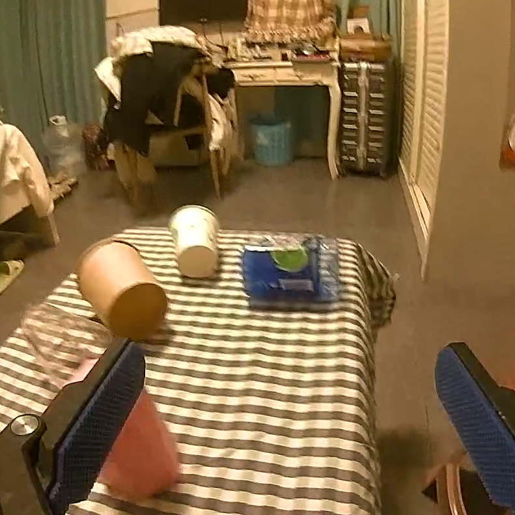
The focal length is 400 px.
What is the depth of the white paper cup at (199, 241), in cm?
53.0
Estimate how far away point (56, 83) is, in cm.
305.7
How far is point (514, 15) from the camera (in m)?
0.975
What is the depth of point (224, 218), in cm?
196.5
